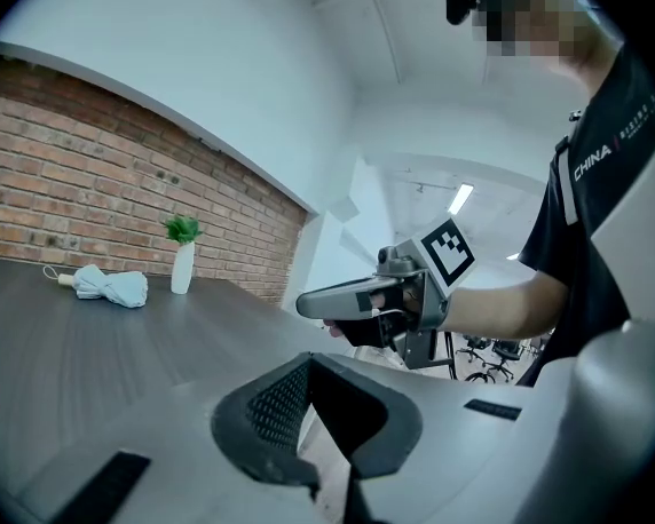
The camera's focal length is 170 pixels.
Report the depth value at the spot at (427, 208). 155.9 inches
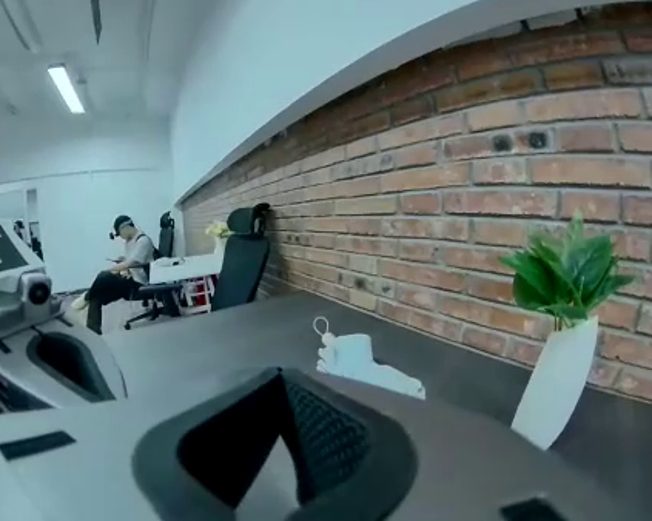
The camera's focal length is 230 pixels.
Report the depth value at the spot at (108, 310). 85.4 inches
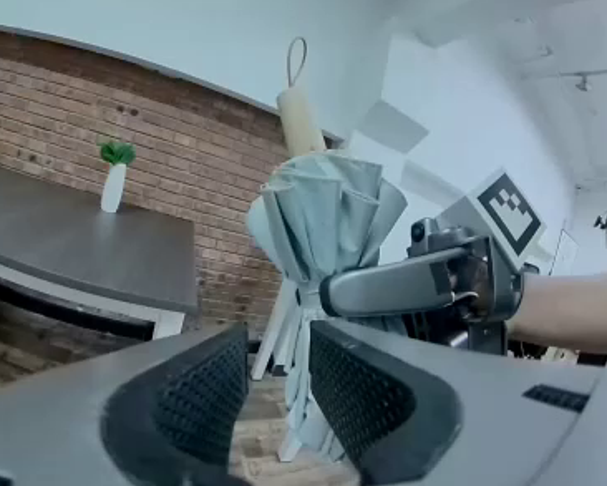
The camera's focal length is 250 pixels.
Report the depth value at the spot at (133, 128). 38.3 inches
